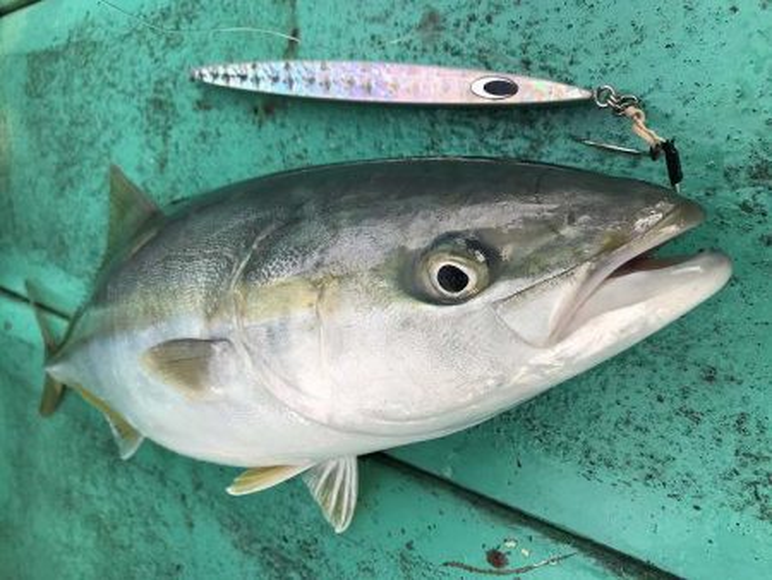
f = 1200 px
Tell me the distance from the camera to the fish @ (366, 308). No need to be exact. Its depth is about 0.65 m.
